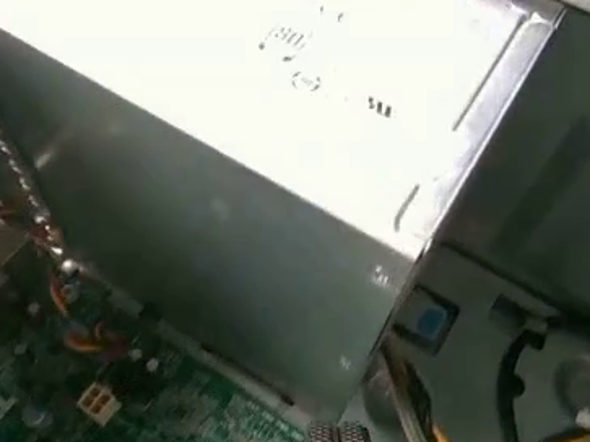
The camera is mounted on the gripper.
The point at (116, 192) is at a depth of 7.5 in.
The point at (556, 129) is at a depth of 8.2 in.
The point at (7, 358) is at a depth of 9.8 in.
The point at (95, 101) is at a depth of 5.9 in.
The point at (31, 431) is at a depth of 9.3 in.
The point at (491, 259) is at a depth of 11.2 in.
